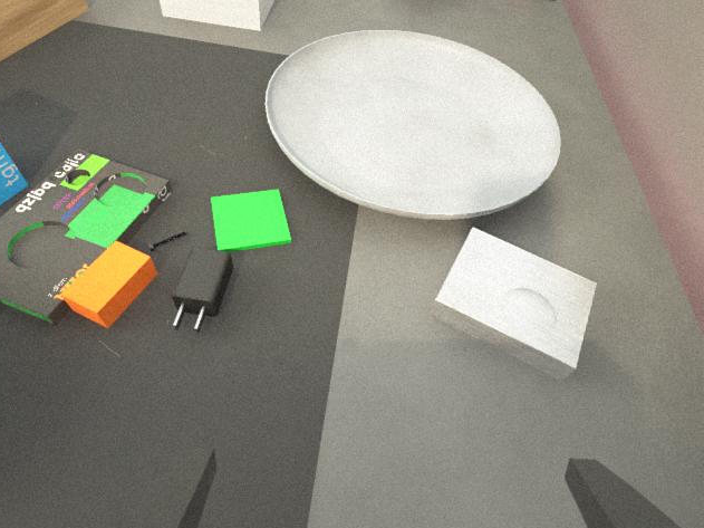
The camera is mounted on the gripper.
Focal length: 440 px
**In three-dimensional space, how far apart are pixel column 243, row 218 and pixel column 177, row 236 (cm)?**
4.8 centimetres

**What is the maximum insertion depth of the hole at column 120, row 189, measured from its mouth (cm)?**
0.4 centimetres

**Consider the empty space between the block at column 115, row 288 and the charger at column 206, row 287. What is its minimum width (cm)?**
2.2 centimetres

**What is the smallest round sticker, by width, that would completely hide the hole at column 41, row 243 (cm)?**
3.9 centimetres

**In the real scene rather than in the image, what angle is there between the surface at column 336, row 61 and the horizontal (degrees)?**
22 deg

